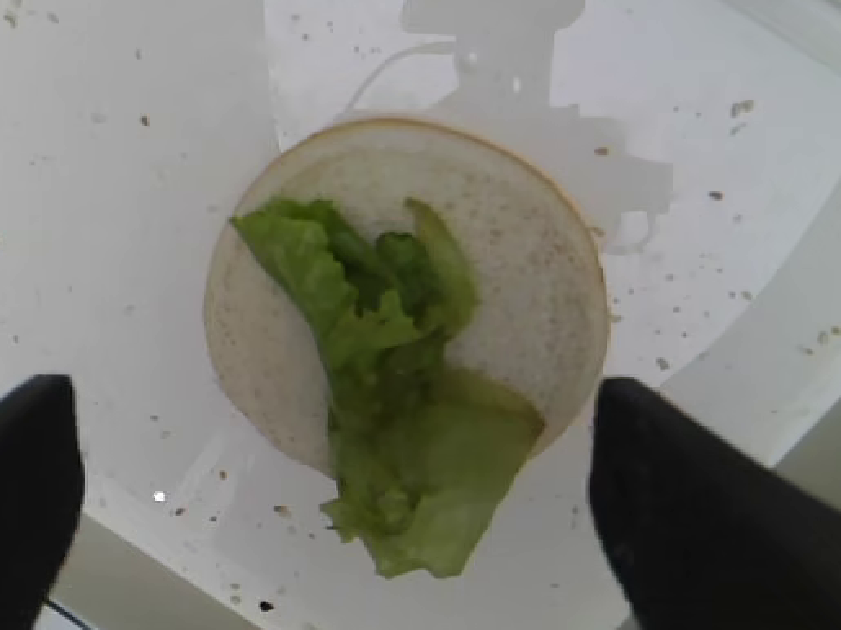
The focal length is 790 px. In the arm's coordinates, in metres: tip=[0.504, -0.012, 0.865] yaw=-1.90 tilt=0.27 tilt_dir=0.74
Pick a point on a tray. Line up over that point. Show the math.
Tray: pixel (57, 178)
Going straight down, the gripper lands at: (392, 315)
Offset right in the picture ≈ -0.097 m
Offset up in the picture ≈ 0.018 m
Picture right, in the arm's axes = (cos(yaw), sin(yaw)) = (cos(-1.90), sin(-1.90)) = (-0.323, -0.946)
Picture up, in the arm's axes = (-sin(yaw), cos(yaw)) = (0.946, -0.323)
Move = offset right × picture right + offset up × picture up = -0.097 × (-0.323, -0.946) + 0.018 × (0.946, -0.323) = (0.048, 0.086) m
Goal = tip + move = (0.504, -0.012) + (0.048, 0.086) = (0.552, 0.074) m
Distance to move = √(0.048² + 0.086²) = 0.098 m
Lined up to begin with (within 0.02 m)? 0.098 ≥ 0.02, so no
